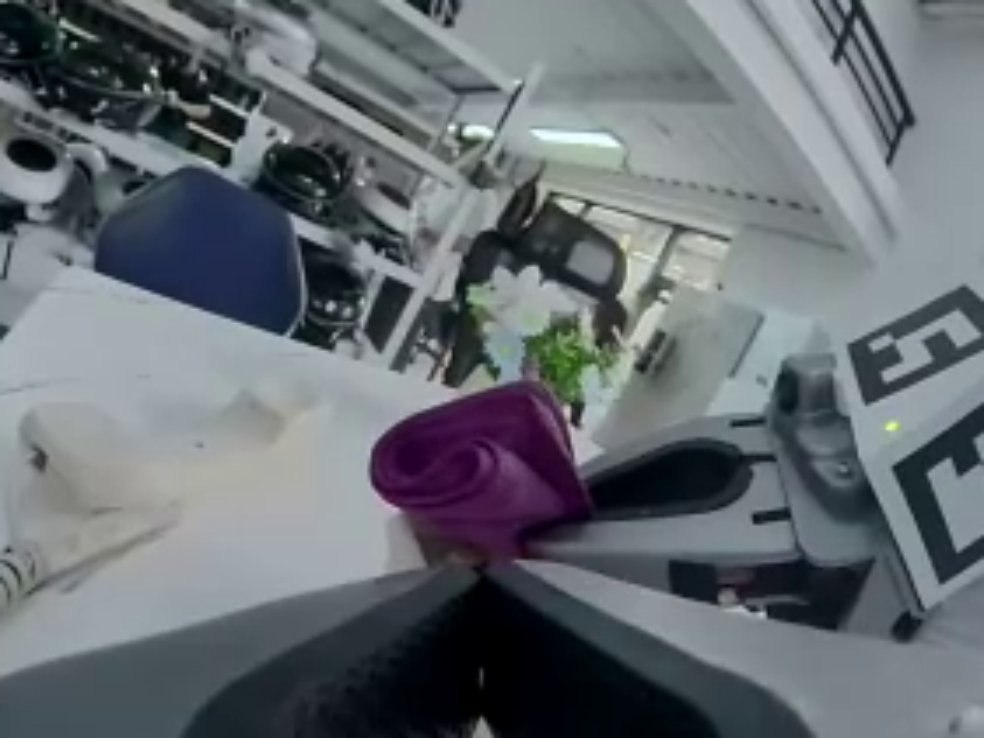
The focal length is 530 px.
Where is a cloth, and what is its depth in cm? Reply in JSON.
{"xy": [481, 470], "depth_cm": 18.8}
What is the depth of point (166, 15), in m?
1.376
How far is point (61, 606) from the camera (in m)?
0.152
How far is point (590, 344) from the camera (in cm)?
51.3
